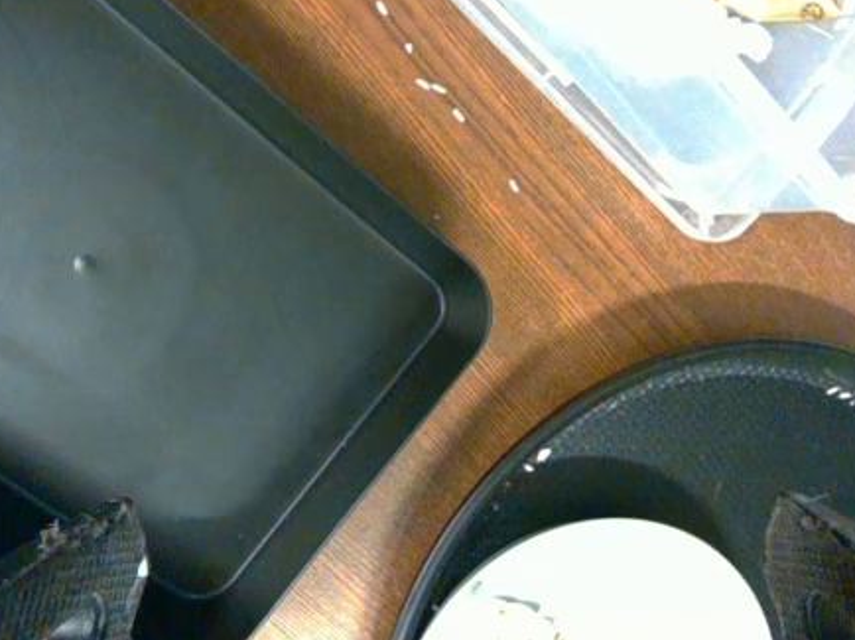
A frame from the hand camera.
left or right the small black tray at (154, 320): left
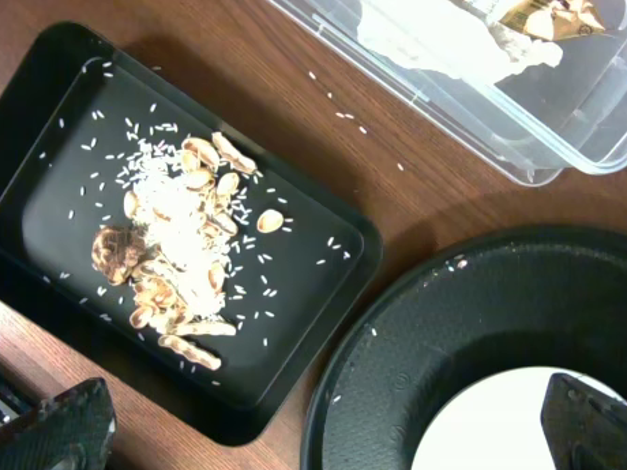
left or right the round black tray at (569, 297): right
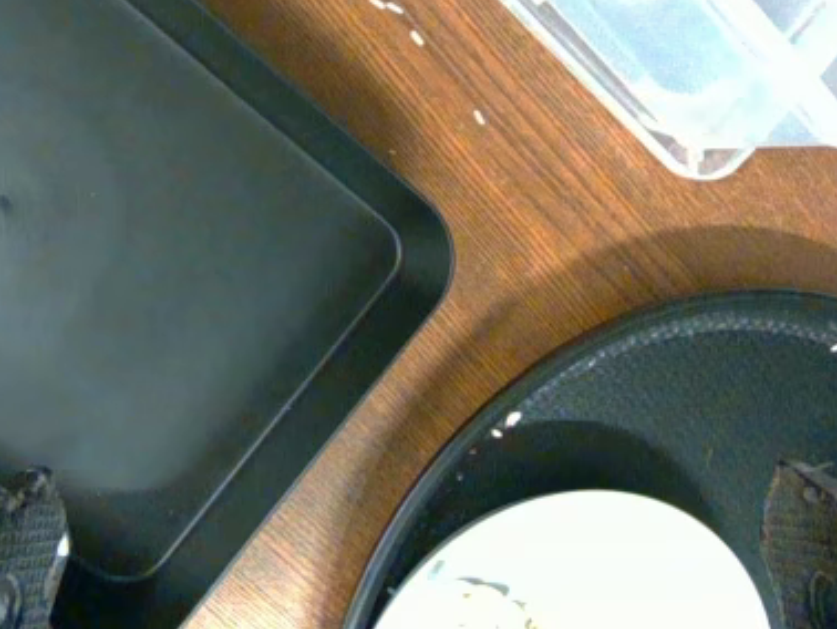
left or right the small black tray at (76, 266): left
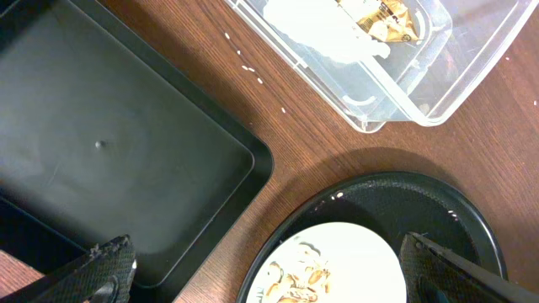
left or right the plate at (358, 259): right
